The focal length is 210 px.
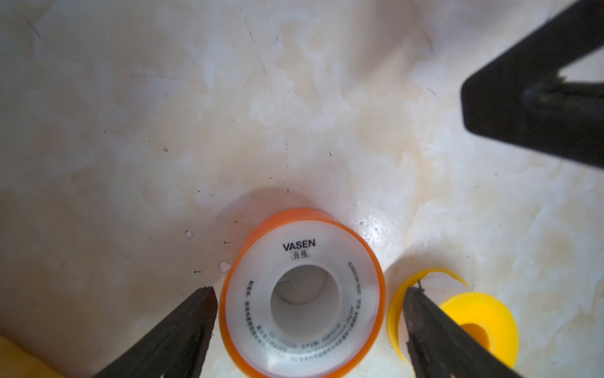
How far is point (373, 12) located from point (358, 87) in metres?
0.036

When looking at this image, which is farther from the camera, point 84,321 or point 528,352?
point 528,352

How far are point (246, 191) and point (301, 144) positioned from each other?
35 mm

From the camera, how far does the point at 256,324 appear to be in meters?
0.082

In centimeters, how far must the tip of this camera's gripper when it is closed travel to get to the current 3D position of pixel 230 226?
4.8

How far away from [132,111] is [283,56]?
0.239 ft

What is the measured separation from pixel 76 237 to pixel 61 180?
0.024 m

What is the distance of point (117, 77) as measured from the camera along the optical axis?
93mm

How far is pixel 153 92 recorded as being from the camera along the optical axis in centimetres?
9.6

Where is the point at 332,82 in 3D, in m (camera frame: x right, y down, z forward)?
(0.014, -0.047, 0.106)

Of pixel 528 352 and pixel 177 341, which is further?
pixel 528 352

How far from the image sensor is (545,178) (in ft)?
0.418

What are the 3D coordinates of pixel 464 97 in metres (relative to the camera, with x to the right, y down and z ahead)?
(0.059, -0.029, 0.077)

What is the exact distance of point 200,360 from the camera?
86 millimetres

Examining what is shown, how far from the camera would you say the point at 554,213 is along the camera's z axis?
0.130 metres

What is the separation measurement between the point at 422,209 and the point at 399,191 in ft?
0.054

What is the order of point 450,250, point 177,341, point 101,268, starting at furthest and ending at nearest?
1. point 450,250
2. point 101,268
3. point 177,341

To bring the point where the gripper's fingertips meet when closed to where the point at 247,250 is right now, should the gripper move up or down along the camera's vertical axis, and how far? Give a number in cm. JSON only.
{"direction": "up", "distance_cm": 2.6}

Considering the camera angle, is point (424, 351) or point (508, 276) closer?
point (424, 351)

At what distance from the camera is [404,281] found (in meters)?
0.119

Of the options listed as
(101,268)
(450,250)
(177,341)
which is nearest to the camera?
(177,341)

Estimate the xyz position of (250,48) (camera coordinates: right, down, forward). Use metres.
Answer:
(-0.025, -0.059, 0.100)

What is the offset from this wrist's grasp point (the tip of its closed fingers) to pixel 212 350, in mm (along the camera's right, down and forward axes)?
(-46, 29, 12)

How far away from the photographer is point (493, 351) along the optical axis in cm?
10.8

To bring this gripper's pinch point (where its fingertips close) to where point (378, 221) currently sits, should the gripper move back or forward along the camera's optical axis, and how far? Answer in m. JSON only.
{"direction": "forward", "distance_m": 0.019}

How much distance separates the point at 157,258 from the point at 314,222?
0.078 m

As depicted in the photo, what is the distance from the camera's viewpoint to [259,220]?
0.347 ft
